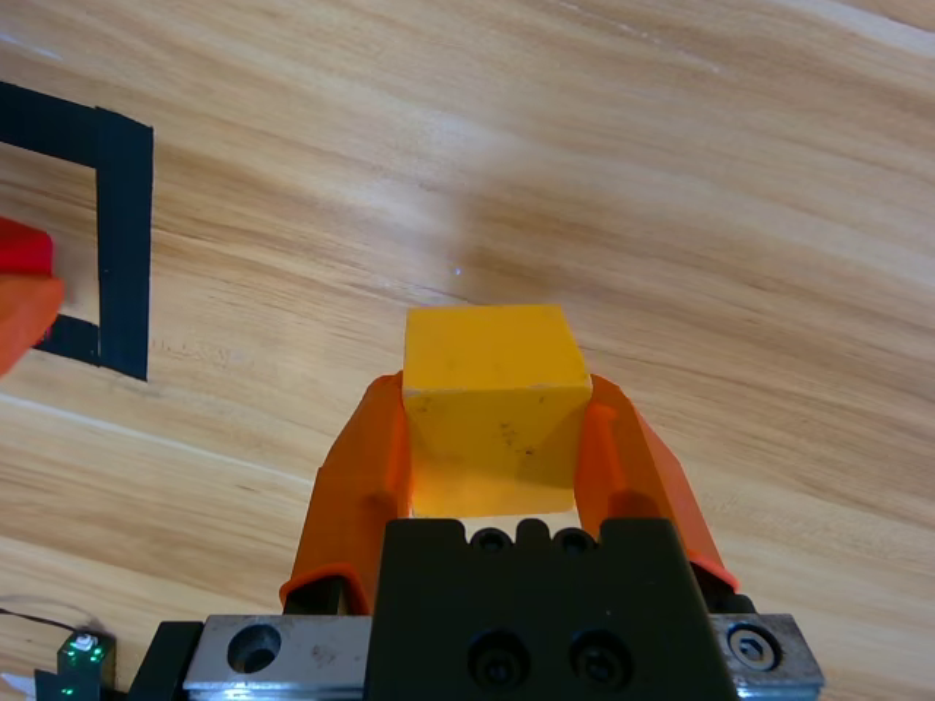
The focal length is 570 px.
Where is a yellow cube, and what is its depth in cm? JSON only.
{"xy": [494, 376], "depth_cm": 12.6}
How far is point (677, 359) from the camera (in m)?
0.211
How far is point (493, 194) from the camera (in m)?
0.189
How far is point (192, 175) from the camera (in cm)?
19.5
